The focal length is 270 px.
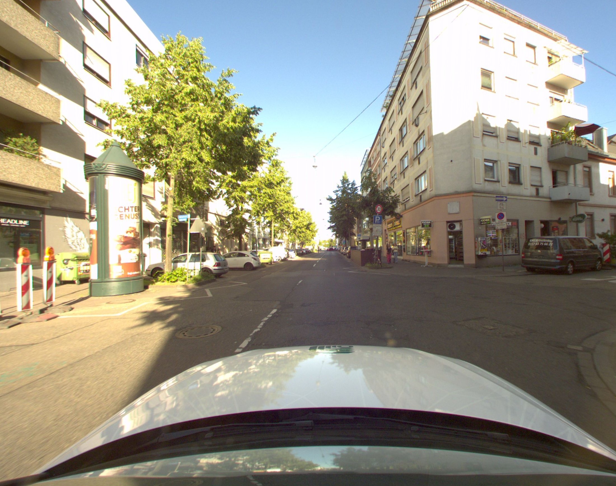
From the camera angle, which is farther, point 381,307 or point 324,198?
point 324,198

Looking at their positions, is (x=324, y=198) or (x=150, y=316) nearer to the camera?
(x=150, y=316)

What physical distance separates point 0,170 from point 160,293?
700 cm

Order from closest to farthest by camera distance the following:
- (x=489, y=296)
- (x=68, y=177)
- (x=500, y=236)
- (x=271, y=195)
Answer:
1. (x=489, y=296)
2. (x=68, y=177)
3. (x=500, y=236)
4. (x=271, y=195)

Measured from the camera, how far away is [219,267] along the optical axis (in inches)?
578

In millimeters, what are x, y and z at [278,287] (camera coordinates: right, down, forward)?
(-1150, 1775, 11117)

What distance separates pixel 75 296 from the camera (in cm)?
1029

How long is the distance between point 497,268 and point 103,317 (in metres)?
18.3

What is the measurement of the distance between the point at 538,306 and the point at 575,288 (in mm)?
3817

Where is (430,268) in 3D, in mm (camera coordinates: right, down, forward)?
(7794, 1595, 16614)

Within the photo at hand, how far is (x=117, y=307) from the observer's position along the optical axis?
8037mm

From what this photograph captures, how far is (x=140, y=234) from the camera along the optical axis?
10.5 metres

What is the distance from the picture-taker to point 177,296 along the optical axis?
9752 millimetres

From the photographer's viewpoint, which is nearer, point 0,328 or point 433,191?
point 0,328

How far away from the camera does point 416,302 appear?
7274mm

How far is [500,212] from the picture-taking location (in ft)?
46.1

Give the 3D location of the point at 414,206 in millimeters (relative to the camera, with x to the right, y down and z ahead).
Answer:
(8584, -2875, 21171)

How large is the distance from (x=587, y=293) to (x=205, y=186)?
44.6 feet

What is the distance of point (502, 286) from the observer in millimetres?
9474

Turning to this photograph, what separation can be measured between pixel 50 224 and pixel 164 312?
10046 mm

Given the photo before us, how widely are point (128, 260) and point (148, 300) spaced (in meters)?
1.87

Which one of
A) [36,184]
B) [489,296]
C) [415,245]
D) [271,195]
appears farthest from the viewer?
[271,195]

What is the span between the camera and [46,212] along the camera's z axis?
12.9 m
